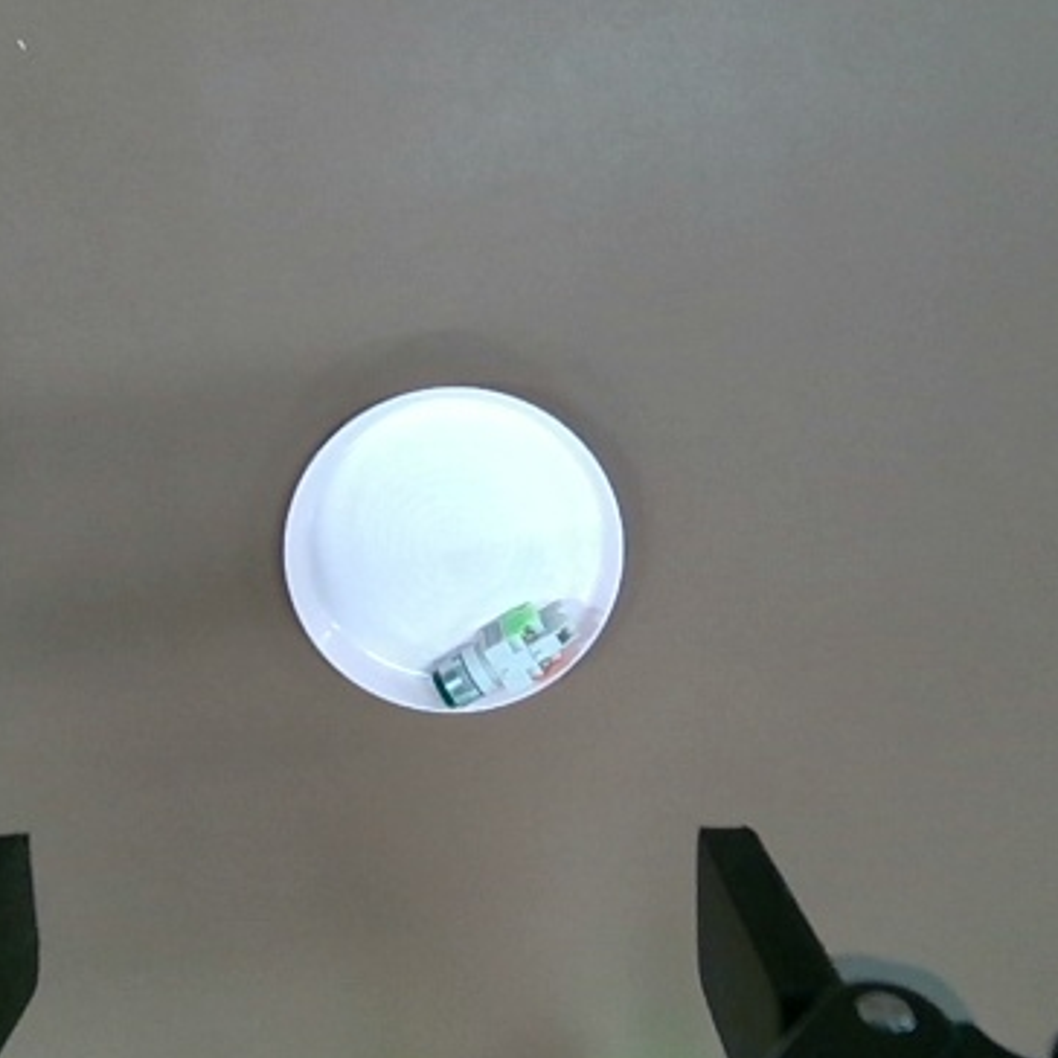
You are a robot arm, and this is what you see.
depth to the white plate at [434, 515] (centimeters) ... 62.2
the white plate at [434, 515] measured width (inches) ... 7.3
